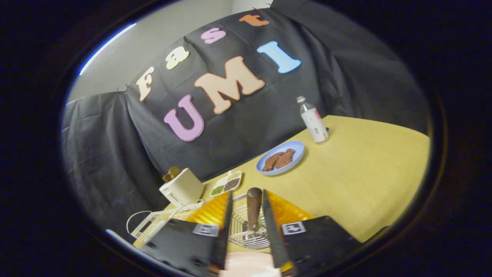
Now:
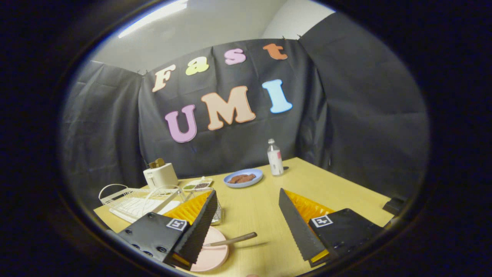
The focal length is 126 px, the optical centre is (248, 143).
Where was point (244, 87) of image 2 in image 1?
[238, 57]
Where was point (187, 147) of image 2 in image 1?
[201, 143]
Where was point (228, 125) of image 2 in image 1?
[236, 101]
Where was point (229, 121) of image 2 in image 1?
[236, 97]
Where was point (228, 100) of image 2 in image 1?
[226, 75]
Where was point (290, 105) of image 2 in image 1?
[297, 61]
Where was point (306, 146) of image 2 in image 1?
[333, 101]
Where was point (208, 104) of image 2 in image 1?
[205, 87]
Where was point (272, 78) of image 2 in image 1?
[265, 41]
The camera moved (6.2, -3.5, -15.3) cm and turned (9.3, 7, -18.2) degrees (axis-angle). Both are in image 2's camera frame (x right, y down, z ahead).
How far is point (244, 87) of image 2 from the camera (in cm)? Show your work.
In image 1: (238, 57)
Lens distortion: too large to triangulate
Depth by eye ~ 87.5 cm
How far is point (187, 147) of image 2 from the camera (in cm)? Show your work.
In image 1: (201, 143)
Lens distortion: too large to triangulate
Depth by eye ~ 92.6 cm
